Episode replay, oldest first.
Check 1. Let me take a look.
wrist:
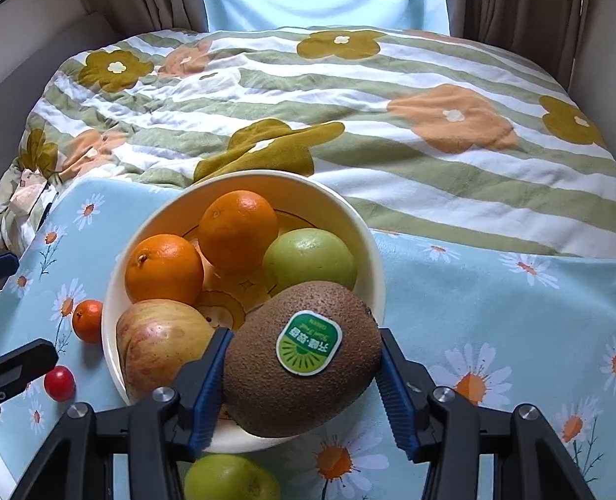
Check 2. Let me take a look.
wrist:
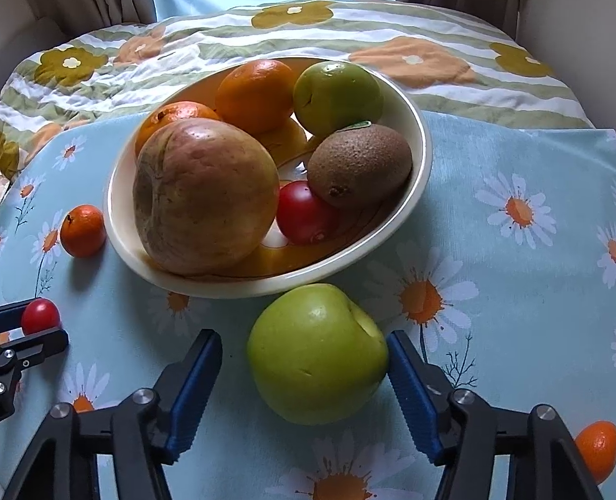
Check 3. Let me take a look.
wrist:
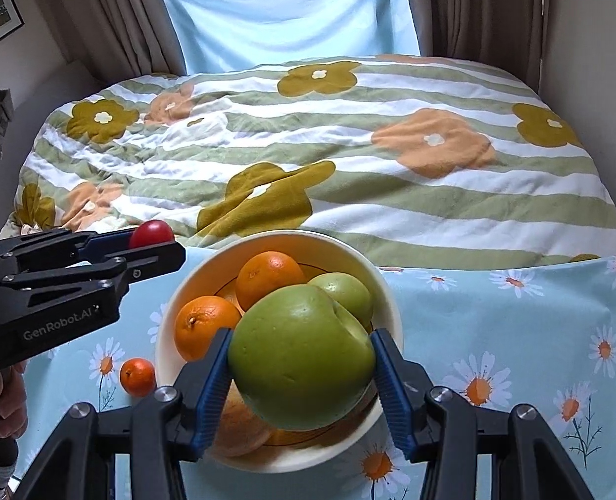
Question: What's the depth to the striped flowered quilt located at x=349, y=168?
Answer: The camera is 58.8cm from the striped flowered quilt located at x=349, y=168.

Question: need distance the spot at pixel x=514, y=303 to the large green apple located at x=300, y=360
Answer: Looks like 23.8cm.

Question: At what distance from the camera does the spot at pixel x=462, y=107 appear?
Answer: About 69.5cm.

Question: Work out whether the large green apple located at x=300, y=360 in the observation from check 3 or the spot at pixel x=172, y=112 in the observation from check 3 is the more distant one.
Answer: It would be the spot at pixel x=172, y=112 in the observation from check 3.

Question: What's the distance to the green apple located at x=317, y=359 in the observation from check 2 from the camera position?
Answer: It's 9.0cm away.

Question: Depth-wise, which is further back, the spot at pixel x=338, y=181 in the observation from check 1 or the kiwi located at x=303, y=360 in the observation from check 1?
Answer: I'd go with the spot at pixel x=338, y=181 in the observation from check 1.

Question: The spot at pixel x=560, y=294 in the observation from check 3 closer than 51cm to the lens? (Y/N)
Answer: Y

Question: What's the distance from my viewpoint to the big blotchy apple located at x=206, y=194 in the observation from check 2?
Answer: 10.0cm.

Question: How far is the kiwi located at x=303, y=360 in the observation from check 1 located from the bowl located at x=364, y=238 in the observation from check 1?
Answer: The distance is about 11.1cm.

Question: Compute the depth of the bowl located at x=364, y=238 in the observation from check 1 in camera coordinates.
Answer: Close to 18.7cm.

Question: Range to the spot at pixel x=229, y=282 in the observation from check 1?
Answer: It's 21.9cm away.

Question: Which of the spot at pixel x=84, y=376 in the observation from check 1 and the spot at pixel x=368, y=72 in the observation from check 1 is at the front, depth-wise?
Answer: The spot at pixel x=84, y=376 in the observation from check 1 is nearer.

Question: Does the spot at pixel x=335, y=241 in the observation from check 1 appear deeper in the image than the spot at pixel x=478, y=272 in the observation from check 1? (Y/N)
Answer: N

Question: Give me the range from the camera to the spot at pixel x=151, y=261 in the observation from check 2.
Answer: Roughly 13.2cm.

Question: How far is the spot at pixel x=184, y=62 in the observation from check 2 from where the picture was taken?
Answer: It's roughly 68.6cm from the lens.

